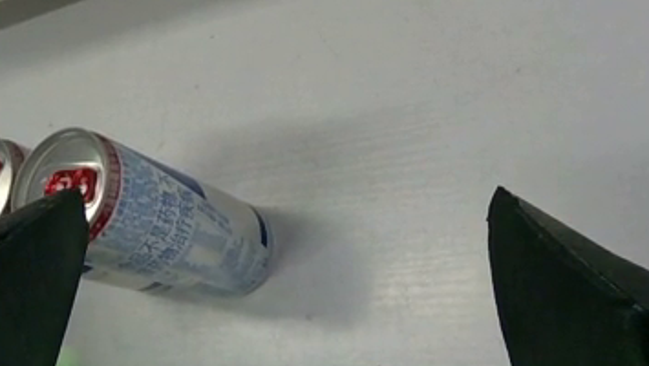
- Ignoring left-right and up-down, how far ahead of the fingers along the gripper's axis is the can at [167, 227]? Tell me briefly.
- The can at [167, 227] is 8.0 cm ahead.
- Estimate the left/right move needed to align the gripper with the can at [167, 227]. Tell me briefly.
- 5.6 cm to the left, more or less.
